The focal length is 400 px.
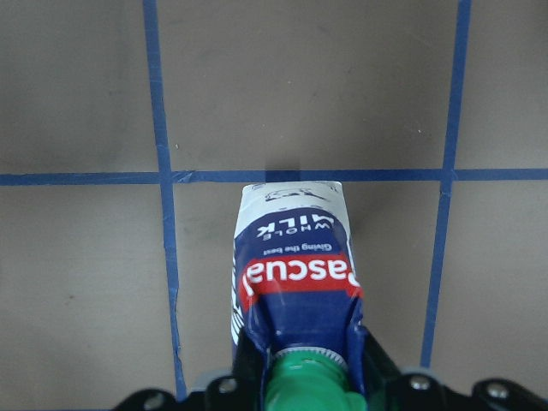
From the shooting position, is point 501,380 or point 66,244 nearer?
point 501,380

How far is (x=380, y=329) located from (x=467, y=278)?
93mm

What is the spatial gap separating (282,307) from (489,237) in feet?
0.928

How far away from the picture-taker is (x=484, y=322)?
37.6cm

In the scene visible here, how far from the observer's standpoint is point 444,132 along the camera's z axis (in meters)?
0.326

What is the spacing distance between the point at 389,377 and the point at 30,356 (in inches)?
15.10

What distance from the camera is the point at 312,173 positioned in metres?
0.331

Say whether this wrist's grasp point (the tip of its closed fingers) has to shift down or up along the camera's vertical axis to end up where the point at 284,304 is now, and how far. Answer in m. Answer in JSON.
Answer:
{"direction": "up", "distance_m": 0.024}

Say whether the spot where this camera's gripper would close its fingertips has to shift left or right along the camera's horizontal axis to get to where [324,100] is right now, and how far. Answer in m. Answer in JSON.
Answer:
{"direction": "right", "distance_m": 0.025}

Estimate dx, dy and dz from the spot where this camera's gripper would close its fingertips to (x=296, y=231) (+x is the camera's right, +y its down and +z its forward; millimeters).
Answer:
(-3, -48, 7)

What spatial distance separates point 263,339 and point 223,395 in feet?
0.097

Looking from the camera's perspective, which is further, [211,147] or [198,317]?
[198,317]

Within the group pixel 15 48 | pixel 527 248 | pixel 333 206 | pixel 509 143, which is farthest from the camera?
pixel 527 248

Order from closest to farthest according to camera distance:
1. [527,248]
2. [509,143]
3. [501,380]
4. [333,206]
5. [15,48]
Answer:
[501,380], [333,206], [15,48], [509,143], [527,248]

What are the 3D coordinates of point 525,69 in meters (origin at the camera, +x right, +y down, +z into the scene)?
(0.196, -0.106, 0.314)

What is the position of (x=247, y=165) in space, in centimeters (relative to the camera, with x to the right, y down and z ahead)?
(-2.7, -3.1, 32.9)

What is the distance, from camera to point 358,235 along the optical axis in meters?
0.348

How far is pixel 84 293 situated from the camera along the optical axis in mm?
356

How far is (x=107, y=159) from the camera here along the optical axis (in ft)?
1.064

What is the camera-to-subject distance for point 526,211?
34.6cm

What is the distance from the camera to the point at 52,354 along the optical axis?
37.3 centimetres

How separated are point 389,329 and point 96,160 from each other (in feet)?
0.990

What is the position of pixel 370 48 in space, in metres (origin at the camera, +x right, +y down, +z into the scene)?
(0.071, -0.120, 0.306)

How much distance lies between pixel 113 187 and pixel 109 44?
113 mm

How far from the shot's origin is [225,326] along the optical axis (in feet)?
1.213

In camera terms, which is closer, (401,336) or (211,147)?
(211,147)

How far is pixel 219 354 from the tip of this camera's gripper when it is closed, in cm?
24.3
